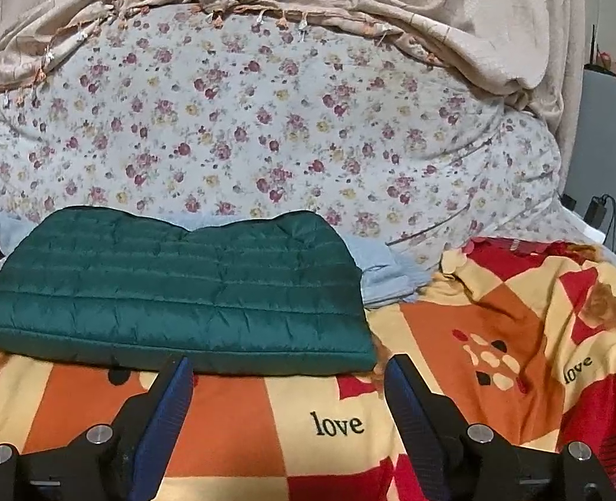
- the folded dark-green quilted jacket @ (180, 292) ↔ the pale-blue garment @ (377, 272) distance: 338 mm
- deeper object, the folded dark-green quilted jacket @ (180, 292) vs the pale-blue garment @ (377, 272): the pale-blue garment
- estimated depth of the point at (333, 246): 509 mm
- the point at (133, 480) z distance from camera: 61 mm
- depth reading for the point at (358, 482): 275 mm
